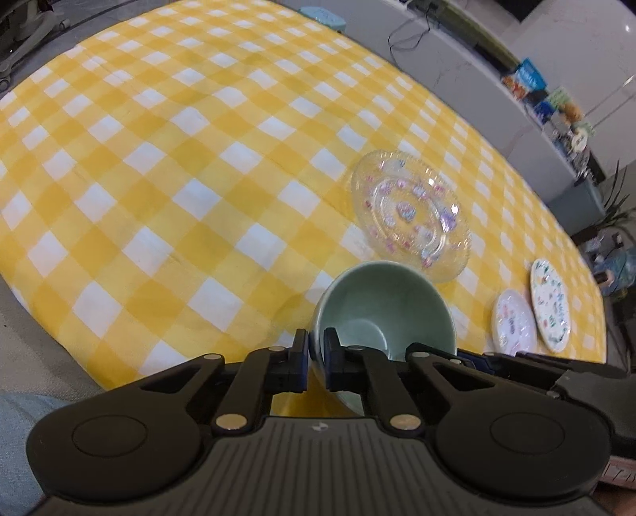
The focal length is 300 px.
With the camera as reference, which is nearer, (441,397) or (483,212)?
(441,397)

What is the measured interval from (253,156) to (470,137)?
38.9cm

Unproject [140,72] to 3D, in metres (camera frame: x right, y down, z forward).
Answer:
(-0.196, -0.211, 0.229)

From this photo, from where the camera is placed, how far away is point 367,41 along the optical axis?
1.237m

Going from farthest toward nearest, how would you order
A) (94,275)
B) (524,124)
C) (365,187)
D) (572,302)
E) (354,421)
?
(524,124)
(572,302)
(365,187)
(94,275)
(354,421)

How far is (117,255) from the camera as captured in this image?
6.66 inches

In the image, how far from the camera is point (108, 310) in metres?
0.155

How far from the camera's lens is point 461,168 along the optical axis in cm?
36.8

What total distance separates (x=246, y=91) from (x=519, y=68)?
1.719 m

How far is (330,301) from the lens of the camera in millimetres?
169

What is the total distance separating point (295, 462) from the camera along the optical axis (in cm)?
4.9

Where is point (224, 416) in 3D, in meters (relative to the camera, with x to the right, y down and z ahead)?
(-0.022, 0.036, 0.060)

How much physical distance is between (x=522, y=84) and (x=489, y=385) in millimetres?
1858

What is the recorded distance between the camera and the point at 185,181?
0.208m

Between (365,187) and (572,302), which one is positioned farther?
(572,302)

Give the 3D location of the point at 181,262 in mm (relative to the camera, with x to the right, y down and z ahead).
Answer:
(-94, -1, 187)

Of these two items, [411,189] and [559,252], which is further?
[559,252]

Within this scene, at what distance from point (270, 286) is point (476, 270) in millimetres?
229

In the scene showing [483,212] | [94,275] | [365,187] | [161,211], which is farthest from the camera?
[483,212]

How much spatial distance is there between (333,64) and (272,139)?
202 millimetres

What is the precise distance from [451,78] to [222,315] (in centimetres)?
162.4

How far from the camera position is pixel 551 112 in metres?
1.153

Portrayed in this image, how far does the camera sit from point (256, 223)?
219 millimetres
